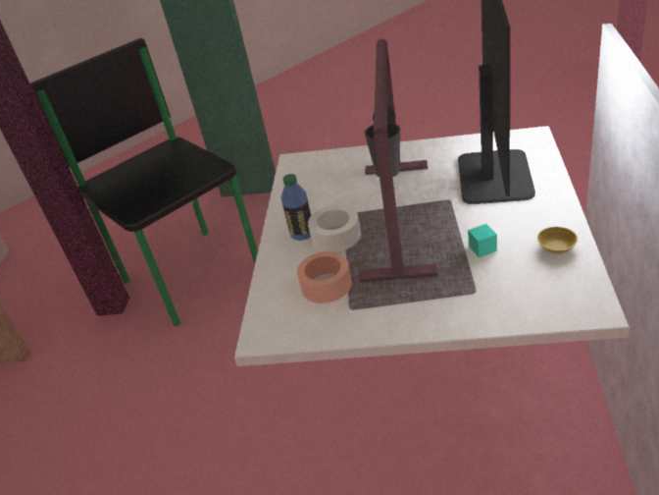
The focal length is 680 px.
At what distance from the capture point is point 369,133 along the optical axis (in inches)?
52.85

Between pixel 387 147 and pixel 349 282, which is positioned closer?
pixel 387 147

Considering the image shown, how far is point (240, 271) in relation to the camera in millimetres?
2664

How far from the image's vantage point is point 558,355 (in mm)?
2078

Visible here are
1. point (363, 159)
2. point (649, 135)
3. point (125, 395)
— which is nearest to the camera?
point (649, 135)

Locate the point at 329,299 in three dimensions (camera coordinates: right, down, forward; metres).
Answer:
(0.001, 0.104, 1.373)

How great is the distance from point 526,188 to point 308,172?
56.5 cm

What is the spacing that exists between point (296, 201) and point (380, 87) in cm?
32.3

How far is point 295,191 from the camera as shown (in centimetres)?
149.4

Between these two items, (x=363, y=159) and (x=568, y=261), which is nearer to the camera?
(x=568, y=261)

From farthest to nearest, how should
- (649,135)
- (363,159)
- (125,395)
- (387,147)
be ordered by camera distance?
(125,395)
(363,159)
(649,135)
(387,147)

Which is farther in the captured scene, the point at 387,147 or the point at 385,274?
the point at 385,274

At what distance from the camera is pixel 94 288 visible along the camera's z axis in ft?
8.200

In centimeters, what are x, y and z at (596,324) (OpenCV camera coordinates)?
(48.7, 14.1, 121.6)

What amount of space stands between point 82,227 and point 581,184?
192.6cm

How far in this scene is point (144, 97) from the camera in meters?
2.482

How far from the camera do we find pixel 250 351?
4.297ft

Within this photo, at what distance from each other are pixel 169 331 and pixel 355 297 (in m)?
1.266

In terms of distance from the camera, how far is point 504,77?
3.956ft

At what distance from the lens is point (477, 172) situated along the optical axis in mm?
1647

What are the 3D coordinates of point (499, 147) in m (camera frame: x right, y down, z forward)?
(0.357, -0.209, 1.406)

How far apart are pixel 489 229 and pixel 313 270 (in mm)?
381

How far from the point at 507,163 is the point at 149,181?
1471mm
